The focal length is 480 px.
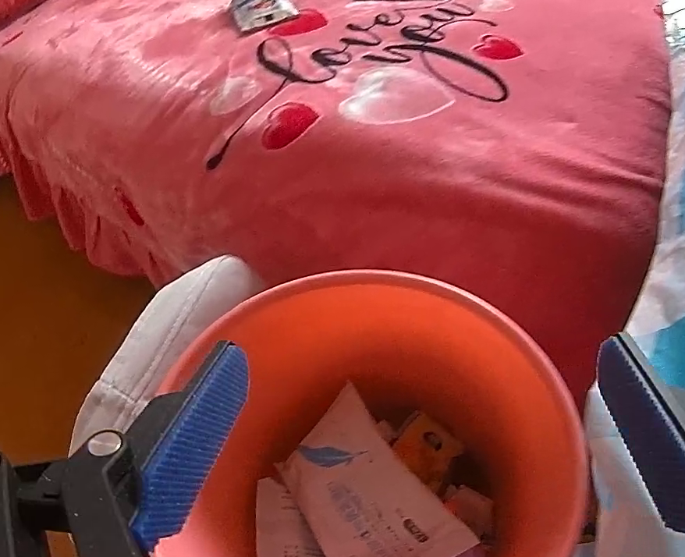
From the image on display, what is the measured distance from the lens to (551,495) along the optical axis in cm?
21.0

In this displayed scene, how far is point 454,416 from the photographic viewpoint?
34.4cm

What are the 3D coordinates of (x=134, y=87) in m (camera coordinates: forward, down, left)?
(0.525, -0.224, 0.269)

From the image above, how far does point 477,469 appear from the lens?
35.2cm

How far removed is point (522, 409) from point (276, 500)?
0.604 feet

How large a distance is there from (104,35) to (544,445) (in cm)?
85.7

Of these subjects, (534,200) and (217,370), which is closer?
(217,370)

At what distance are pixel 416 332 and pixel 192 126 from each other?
320 mm

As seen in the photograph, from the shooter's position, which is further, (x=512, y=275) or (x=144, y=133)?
(x=144, y=133)

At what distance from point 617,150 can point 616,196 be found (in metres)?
0.056

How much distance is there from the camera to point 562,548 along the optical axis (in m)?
0.163

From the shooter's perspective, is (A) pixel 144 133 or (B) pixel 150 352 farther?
(A) pixel 144 133

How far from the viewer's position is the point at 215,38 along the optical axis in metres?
0.567

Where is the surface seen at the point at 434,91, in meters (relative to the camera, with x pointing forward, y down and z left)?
(0.393, -0.164, -0.078)

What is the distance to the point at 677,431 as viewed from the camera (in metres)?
0.069

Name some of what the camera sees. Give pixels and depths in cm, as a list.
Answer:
- white cushion (157, 344): 29.9 cm
- small wrapper (262, 6): 58.5 cm
- pink bed (352, 94): 40.3 cm

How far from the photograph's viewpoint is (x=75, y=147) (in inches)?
23.05

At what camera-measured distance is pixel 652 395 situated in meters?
0.079
